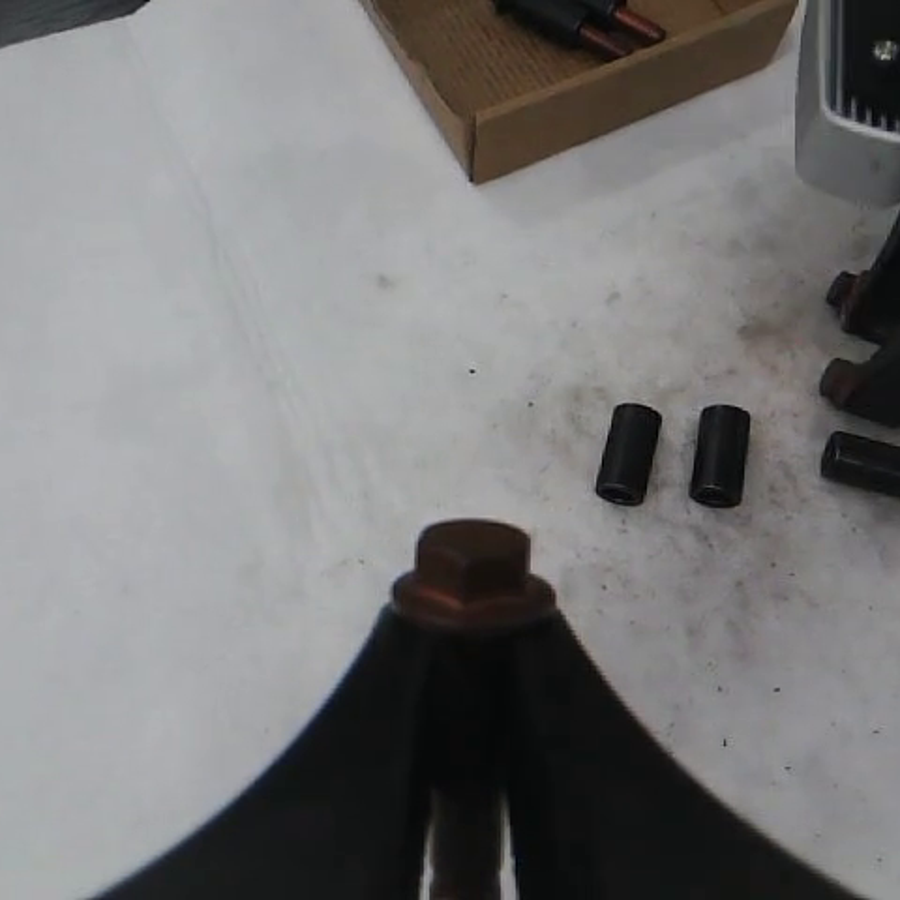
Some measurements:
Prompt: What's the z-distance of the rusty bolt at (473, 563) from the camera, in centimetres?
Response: The camera is 10.5 cm from the rusty bolt at (473, 563).

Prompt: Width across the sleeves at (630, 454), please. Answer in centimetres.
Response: Roughly 1.6 cm.

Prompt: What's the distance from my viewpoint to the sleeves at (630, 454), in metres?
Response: Depth: 0.329 m.

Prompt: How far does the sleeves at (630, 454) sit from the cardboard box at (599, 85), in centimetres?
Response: It's about 15.6 cm.

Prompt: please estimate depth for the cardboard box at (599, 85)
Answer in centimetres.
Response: About 37.8 cm from the camera.

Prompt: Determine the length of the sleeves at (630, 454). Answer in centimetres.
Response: It comes to about 3.6 cm.

